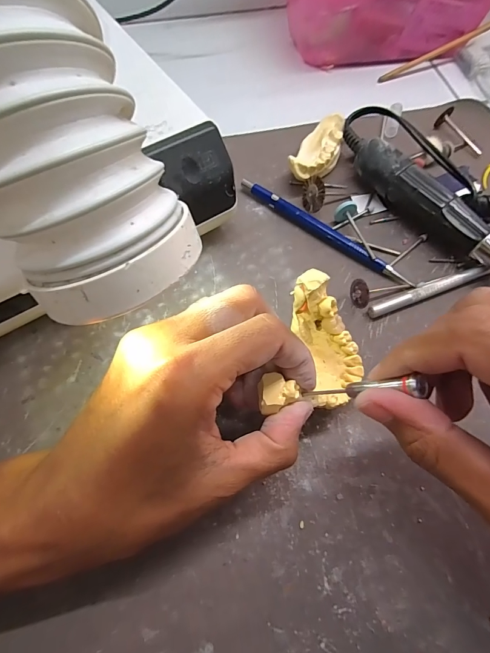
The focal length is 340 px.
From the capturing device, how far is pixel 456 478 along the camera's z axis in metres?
0.110

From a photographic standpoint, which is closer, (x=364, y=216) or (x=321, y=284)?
(x=321, y=284)

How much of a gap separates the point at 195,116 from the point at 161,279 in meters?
0.138

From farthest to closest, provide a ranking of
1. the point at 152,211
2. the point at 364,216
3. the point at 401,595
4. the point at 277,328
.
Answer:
the point at 364,216
the point at 401,595
the point at 277,328
the point at 152,211

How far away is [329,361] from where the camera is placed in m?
0.193

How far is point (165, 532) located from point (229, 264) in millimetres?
166

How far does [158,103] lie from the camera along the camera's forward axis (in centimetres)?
20.5

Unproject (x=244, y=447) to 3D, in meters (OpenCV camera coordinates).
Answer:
(0.000, 0.053, 0.146)

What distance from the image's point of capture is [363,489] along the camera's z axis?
17.6 centimetres

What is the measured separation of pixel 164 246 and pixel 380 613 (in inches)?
7.42

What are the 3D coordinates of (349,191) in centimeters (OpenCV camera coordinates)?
(8.1, -10.4, 27.2)

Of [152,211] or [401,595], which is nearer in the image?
[152,211]

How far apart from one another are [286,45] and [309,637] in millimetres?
469

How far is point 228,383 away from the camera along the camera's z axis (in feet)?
0.406

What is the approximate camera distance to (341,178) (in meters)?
0.277

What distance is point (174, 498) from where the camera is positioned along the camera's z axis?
0.126m

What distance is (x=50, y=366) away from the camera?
204 millimetres

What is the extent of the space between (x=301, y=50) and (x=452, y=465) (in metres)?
0.388

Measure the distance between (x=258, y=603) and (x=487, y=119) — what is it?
0.390 meters

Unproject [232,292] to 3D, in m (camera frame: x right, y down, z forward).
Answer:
(-0.005, -0.014, 0.149)

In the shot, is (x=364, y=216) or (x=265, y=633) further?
(x=364, y=216)

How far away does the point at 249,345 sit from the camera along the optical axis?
0.128 meters

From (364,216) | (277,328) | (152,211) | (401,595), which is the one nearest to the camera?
(152,211)
